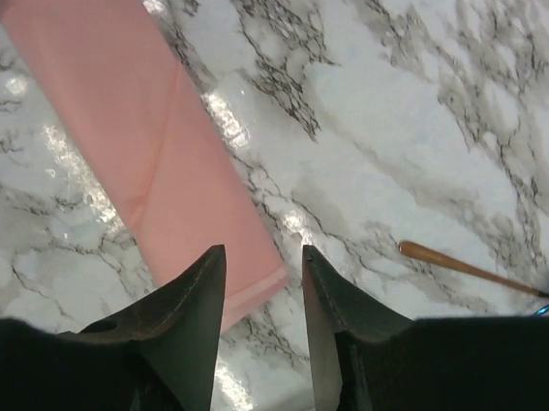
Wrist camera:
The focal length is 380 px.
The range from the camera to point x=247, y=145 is 274 millimetres.
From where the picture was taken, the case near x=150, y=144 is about 246 millimetres away.
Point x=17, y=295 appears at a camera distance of 267 millimetres.
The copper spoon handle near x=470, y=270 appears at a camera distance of 292 millimetres.
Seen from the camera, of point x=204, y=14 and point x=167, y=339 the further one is point x=204, y=14.
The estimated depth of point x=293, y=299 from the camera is 283 millimetres.
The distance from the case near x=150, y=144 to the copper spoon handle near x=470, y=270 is 253 millimetres.
